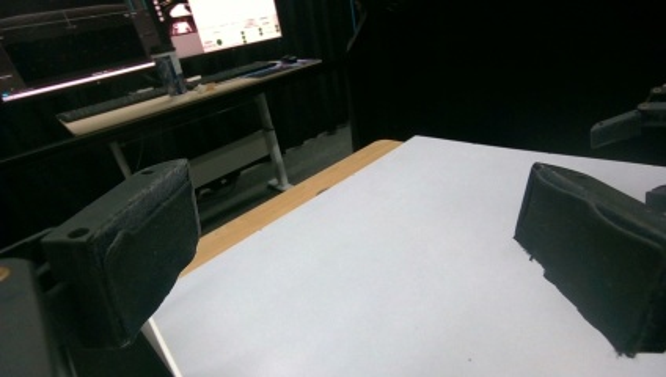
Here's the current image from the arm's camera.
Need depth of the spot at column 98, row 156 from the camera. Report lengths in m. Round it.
Depth: 1.8 meters.
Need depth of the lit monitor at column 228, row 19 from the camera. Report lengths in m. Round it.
Depth: 1.6 meters.
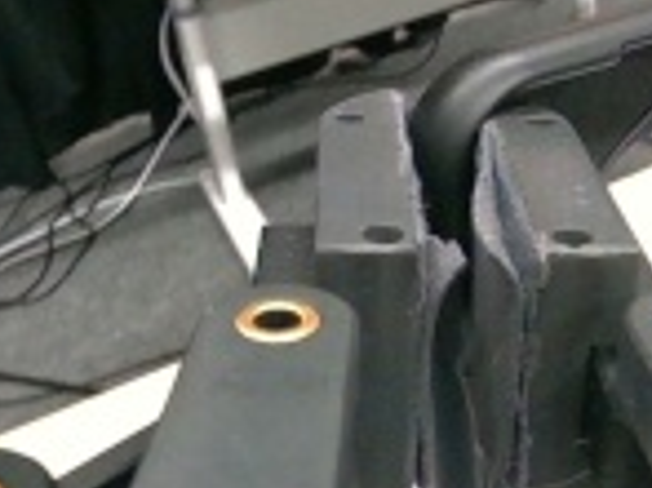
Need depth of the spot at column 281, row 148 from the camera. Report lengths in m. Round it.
Depth: 2.0 meters.
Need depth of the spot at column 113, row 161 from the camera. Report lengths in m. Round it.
Depth: 2.0 meters.
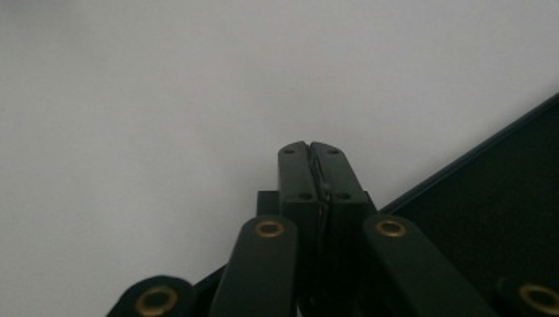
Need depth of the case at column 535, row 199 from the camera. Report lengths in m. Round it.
Depth: 0.1 meters.
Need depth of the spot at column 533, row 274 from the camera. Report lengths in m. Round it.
Depth: 0.1 meters.
